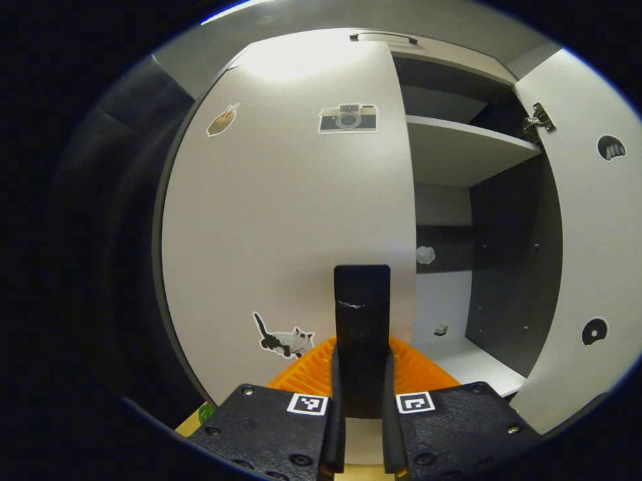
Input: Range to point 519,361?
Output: 18.9 centimetres.
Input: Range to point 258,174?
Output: 17.2 centimetres.
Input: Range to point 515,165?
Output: 23.2 centimetres.
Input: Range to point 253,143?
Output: 17.6 centimetres.
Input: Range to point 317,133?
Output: 16.6 centimetres.
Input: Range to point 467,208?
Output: 42.2 centimetres.
